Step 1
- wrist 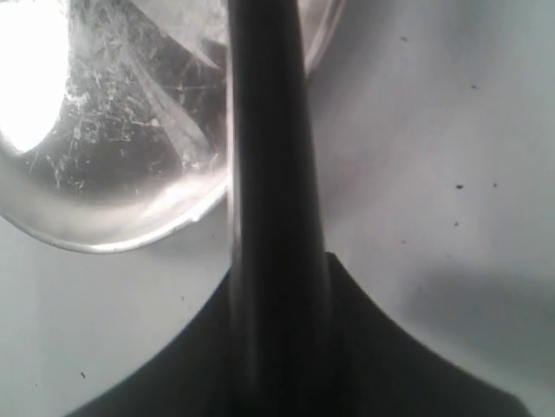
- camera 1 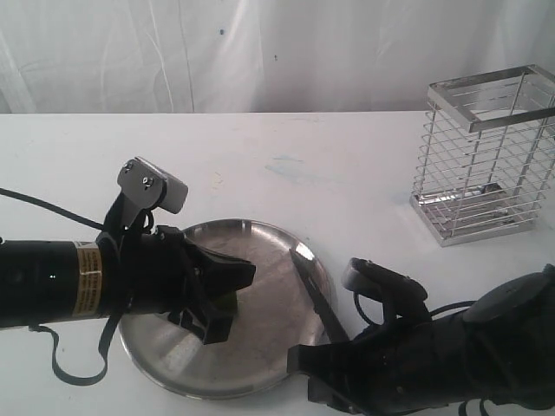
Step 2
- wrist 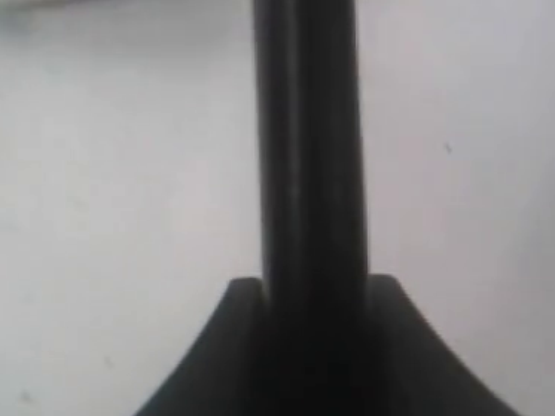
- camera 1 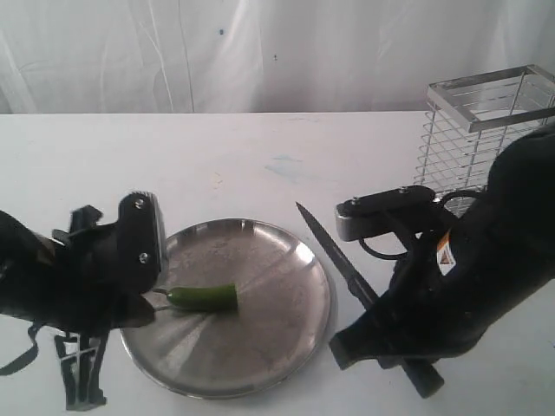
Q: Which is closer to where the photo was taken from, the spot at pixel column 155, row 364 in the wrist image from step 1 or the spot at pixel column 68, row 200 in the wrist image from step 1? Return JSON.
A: {"answer": "spot at pixel column 155, row 364 in the wrist image from step 1"}
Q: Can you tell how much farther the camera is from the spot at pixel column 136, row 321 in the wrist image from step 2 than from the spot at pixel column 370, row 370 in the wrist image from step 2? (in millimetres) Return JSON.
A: {"answer_mm": 155}
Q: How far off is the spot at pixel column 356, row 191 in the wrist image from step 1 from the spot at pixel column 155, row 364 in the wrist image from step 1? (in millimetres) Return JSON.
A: {"answer_mm": 83}
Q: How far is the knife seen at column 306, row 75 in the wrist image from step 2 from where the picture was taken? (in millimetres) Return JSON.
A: {"answer_mm": 100}
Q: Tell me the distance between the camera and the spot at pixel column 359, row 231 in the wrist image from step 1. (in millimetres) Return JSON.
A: {"answer_mm": 138}
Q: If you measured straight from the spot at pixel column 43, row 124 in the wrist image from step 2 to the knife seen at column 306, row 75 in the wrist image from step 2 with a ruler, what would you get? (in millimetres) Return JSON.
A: {"answer_mm": 171}
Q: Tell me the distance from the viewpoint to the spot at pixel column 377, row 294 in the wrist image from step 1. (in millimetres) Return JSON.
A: {"answer_mm": 137}
